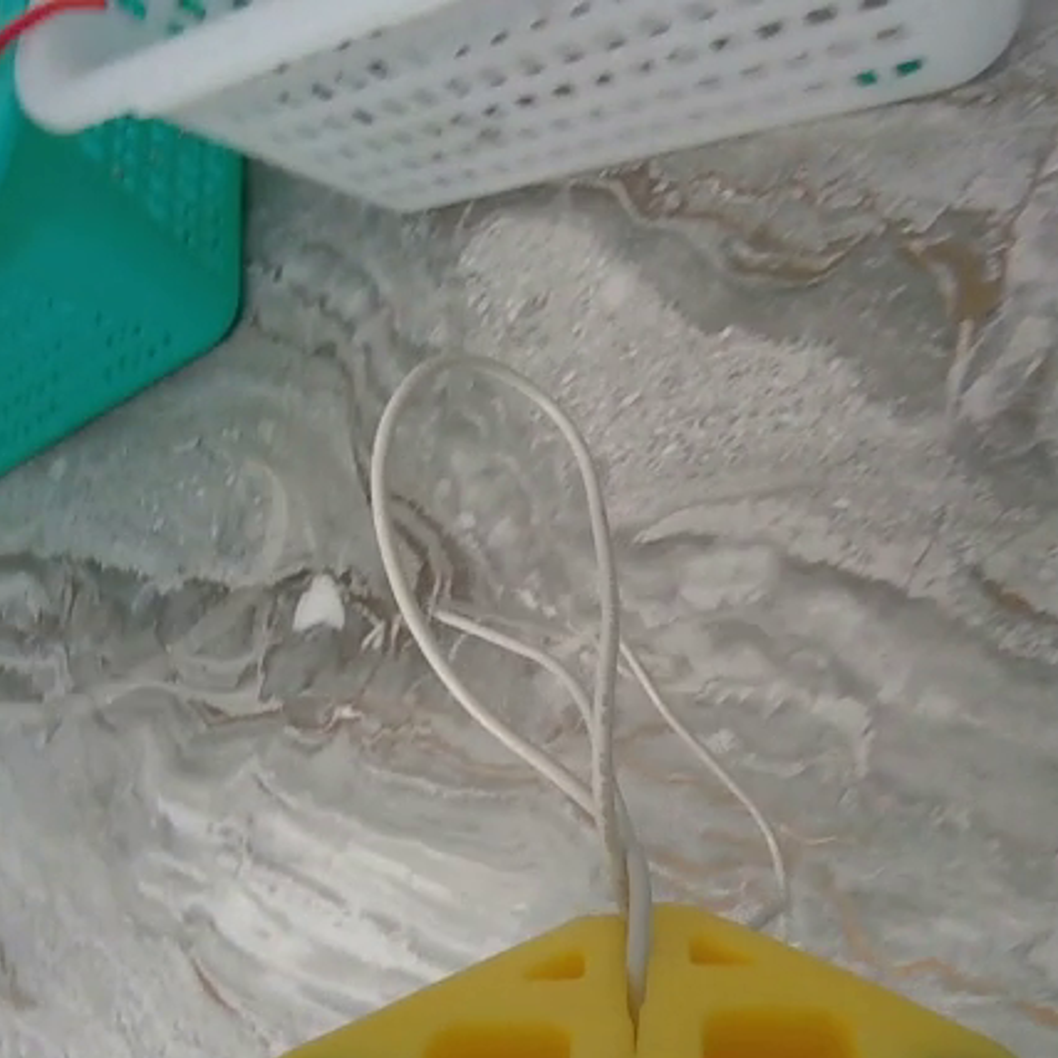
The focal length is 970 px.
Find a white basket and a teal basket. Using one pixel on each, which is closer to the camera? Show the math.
White basket: pixel (417, 105), depth ≈ 23.0 cm
Teal basket: pixel (70, 273), depth ≈ 28.8 cm
Comparison: 23.0 < 28.8
Closer: white basket
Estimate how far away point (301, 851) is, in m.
0.268
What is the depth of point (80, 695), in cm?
34.1
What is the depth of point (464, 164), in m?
0.267
